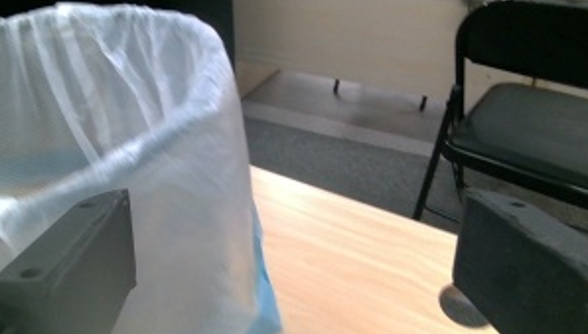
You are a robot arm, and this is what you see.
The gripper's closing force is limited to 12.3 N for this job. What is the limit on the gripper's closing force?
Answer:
12.3 N
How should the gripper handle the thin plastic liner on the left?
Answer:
Pinch it gently by its rim and lift slowly so that it doesn't tear.
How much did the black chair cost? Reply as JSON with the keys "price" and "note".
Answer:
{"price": null, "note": "The photo doesn't show what the chair cost."}
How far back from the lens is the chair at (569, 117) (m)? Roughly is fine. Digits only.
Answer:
1.12
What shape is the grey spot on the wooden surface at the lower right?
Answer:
Round, partly hidden
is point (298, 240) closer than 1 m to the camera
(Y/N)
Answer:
Y
